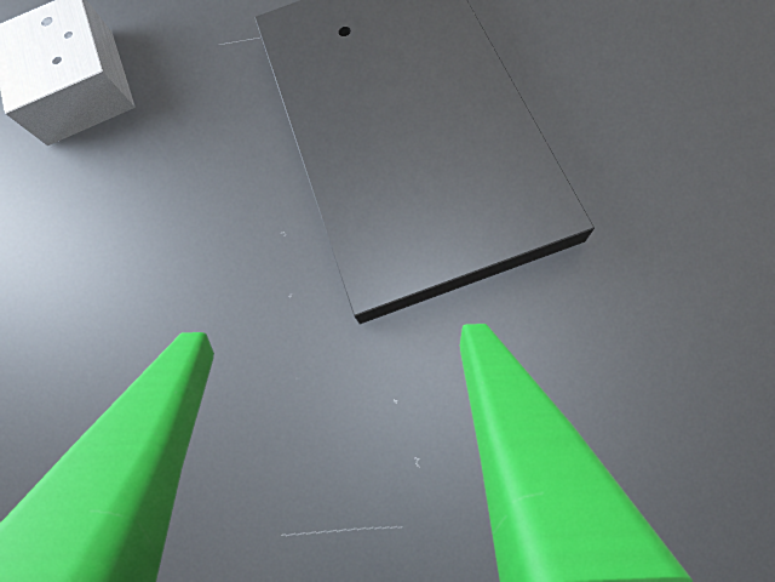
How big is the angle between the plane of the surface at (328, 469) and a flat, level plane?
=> approx. 0 deg
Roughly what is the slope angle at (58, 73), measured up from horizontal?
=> approx. 0 deg
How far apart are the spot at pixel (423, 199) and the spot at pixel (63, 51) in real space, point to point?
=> approx. 20cm
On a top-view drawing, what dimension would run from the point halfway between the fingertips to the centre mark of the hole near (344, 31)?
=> approx. 18cm
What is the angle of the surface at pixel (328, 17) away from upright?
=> approx. 90 deg
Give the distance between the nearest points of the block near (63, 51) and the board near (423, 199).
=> approx. 8cm
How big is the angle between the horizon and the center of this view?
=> approx. 71 deg
